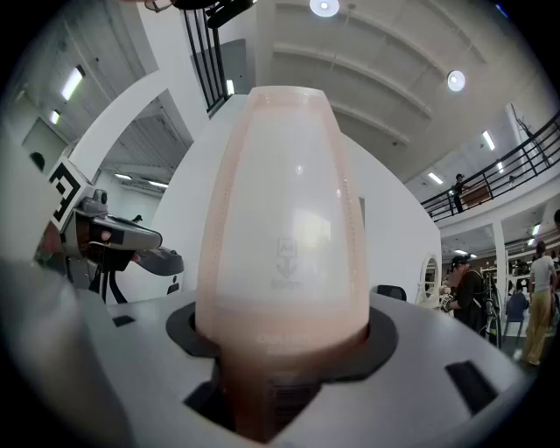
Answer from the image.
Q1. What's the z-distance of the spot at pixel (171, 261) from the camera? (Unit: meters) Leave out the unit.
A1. 0.669

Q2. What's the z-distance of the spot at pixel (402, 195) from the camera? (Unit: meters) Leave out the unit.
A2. 1.441

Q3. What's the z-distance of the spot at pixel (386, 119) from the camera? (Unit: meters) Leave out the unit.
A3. 2.695

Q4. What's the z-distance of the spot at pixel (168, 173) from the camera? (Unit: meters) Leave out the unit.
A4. 1.836

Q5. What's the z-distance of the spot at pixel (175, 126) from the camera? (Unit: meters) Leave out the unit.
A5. 1.136

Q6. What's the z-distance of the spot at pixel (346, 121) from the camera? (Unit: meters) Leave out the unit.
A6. 3.247

